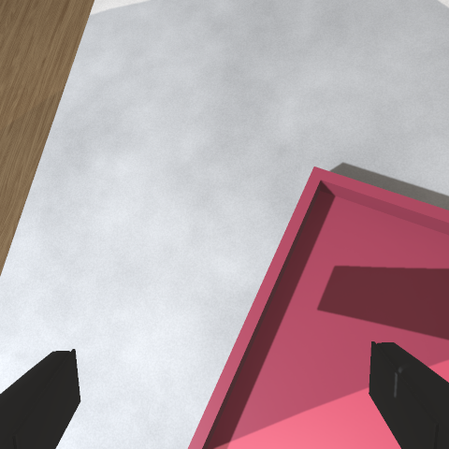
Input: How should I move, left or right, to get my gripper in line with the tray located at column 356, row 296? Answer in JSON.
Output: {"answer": "right"}
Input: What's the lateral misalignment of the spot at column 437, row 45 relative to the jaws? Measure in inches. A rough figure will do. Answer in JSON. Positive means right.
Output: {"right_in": 4}
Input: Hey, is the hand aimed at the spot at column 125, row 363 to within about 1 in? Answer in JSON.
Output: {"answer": false}
